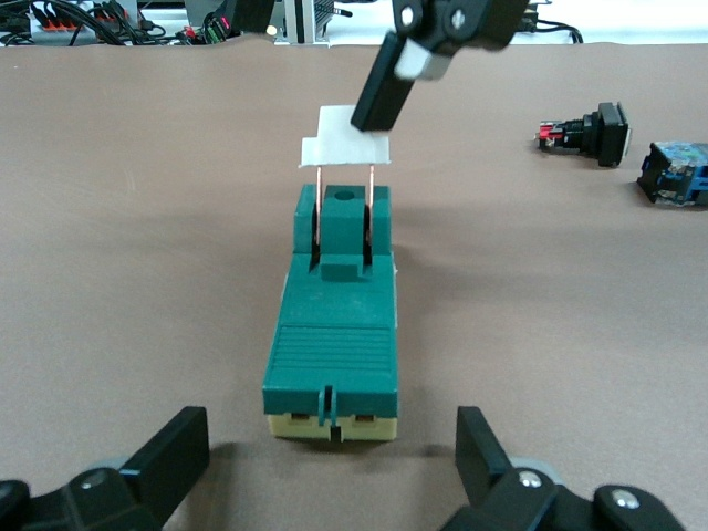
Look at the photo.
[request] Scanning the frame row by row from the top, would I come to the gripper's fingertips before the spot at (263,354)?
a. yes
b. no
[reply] b.
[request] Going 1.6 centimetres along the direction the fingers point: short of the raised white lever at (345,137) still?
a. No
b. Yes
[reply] b.
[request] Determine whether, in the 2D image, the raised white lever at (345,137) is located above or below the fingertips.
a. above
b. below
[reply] a.
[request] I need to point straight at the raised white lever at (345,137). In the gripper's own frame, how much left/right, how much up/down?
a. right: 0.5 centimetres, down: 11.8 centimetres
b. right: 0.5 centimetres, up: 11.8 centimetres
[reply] b.
